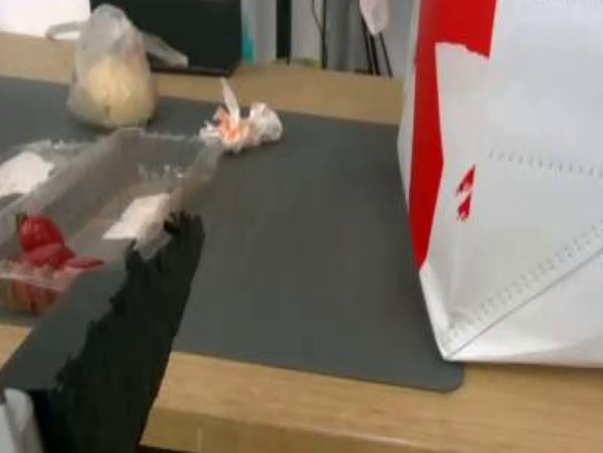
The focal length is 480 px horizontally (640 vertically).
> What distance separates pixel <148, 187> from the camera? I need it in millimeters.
About 460 mm from the camera.
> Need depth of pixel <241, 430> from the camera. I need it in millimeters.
Close to 266 mm.
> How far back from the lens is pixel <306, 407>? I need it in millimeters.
Pixel <306, 407> sits about 271 mm away.
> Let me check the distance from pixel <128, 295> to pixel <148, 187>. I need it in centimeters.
It comes to 37.7 cm.
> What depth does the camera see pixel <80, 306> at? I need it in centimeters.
Close to 9.4 cm.
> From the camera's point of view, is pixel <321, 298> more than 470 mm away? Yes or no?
no
